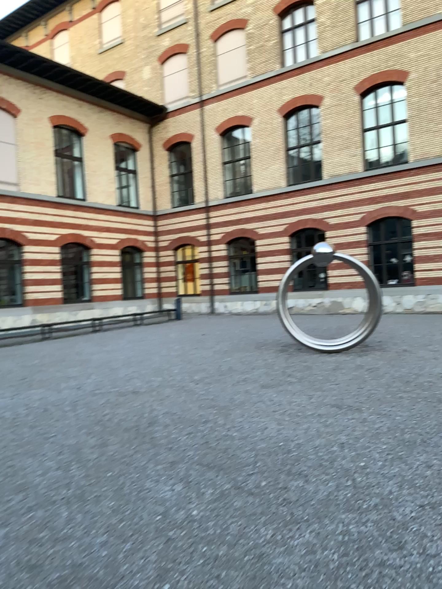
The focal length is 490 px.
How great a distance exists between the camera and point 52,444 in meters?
4.75

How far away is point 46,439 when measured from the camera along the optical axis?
16.0 ft

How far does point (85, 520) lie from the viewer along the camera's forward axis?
3215 mm

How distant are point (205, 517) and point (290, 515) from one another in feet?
1.79

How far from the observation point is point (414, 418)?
4758 millimetres

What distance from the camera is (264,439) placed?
4.59 m

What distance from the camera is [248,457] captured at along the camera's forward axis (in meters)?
4.16

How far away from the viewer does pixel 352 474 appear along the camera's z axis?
12.1 ft

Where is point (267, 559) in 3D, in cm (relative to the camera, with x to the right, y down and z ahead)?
(26, 148, 268)

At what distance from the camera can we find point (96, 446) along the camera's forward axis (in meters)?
4.62

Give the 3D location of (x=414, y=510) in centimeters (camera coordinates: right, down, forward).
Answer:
(122, 139, 307)

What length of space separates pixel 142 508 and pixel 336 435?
2.03 m

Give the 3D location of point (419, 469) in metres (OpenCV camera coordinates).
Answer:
(1.48, 1.35, 3.66)

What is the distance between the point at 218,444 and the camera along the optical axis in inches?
179
